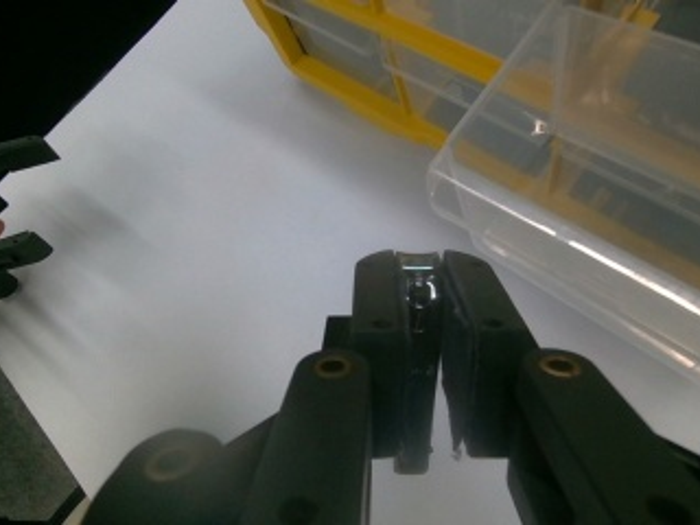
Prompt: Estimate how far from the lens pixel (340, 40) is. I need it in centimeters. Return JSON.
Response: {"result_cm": 31.0}

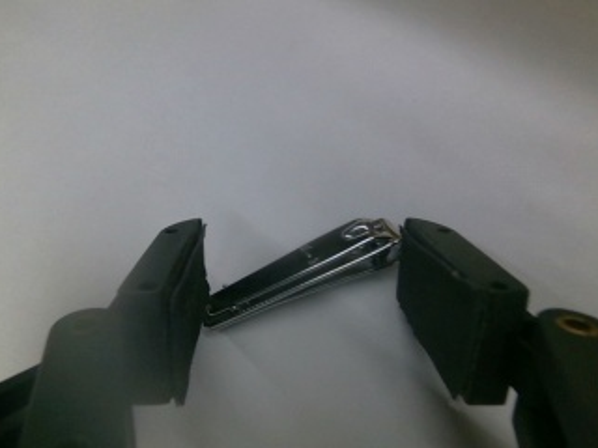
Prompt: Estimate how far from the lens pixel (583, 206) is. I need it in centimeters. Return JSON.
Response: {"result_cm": 11.8}

